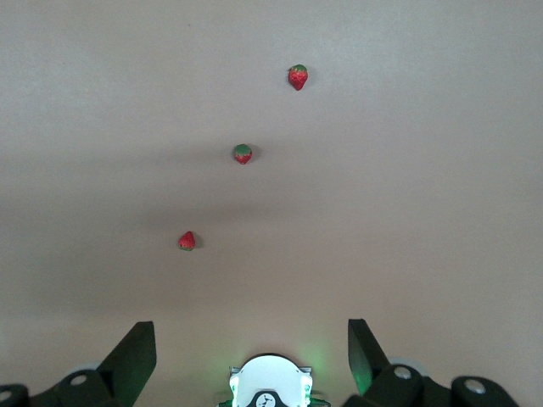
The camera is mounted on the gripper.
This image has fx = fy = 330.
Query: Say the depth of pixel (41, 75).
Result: 58 centimeters
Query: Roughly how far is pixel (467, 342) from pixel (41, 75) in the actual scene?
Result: 100 centimeters
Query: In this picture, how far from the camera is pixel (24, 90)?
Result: 59 centimeters
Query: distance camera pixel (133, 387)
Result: 13 centimeters
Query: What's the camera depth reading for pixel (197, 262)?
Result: 69 centimeters
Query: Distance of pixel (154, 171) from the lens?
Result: 63 centimeters
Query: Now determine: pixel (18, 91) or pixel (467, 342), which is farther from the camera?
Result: Pixel (467, 342)
